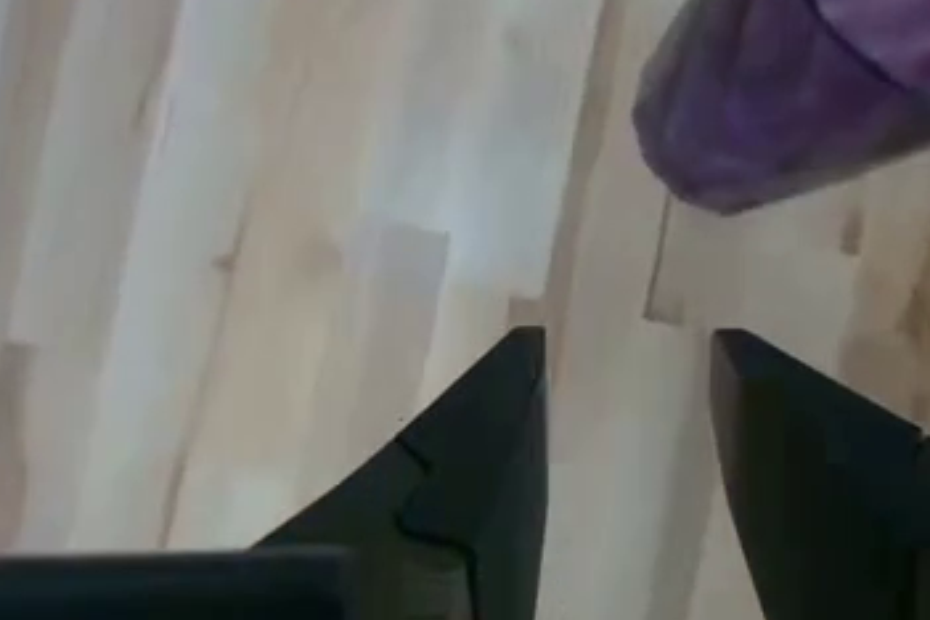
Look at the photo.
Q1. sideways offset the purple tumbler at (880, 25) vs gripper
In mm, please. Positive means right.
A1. 79

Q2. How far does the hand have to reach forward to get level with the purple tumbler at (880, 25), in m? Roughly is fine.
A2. 0.15

